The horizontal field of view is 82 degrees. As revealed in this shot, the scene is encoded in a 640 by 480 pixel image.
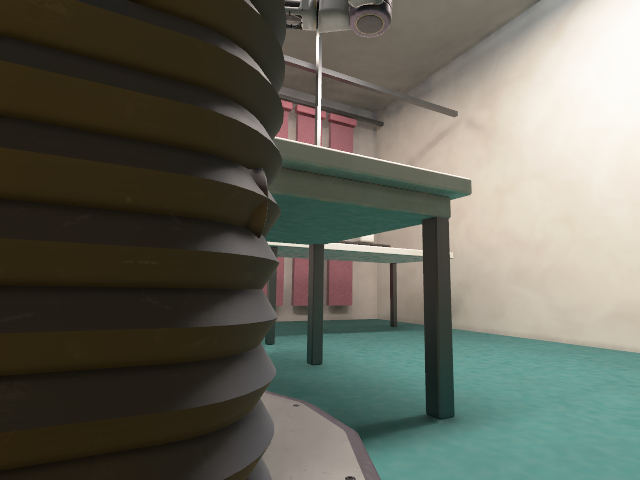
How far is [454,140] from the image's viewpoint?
4.27 m

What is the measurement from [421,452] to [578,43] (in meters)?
3.65

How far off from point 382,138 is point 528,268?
296.0 cm

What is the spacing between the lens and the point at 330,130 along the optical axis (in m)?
5.13

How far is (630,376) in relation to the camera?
185.6cm

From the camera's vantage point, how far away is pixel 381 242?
17.581ft

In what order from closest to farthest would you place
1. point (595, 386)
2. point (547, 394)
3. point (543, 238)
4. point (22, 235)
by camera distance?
point (22, 235) → point (547, 394) → point (595, 386) → point (543, 238)

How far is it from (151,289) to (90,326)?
0.098 feet

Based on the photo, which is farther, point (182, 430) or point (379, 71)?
point (379, 71)

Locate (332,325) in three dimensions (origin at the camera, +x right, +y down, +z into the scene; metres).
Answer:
(0.143, 0.976, 4.224)

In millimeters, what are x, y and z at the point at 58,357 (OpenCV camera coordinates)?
(-109, 49, 154)

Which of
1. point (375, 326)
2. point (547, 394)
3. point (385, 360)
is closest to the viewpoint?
point (547, 394)

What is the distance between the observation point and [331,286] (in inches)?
190.96

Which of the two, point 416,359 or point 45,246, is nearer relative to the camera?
point 45,246

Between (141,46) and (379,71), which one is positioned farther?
(379,71)

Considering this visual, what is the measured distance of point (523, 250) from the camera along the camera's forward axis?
3.42 metres

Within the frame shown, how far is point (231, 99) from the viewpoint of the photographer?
21.4cm

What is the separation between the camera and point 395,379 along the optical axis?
67.44 inches

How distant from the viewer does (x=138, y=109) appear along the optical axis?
0.18 meters

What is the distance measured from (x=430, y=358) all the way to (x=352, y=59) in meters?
4.06

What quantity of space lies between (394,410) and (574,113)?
311.2 cm

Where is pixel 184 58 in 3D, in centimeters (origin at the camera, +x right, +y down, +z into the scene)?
(-7.0, -9.4, 19.1)

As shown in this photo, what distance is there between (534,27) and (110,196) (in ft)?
14.49
